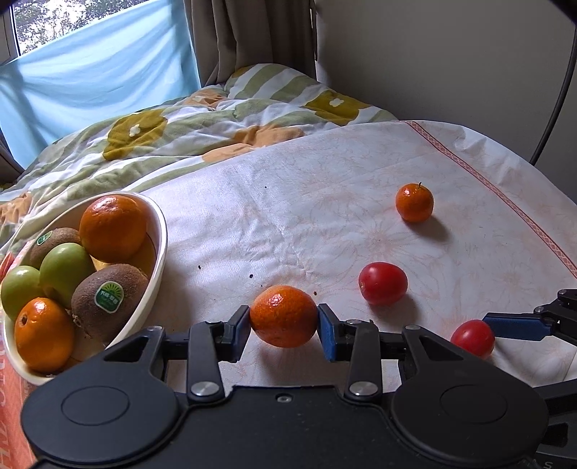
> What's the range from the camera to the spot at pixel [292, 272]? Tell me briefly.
It's about 20.4 cm away.
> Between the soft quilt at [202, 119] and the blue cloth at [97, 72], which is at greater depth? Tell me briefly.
Farther: the blue cloth
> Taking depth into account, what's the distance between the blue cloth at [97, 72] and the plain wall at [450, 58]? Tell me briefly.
I'd say 153.4 cm.
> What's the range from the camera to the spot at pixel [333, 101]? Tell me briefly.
Depth: 81.3 cm.
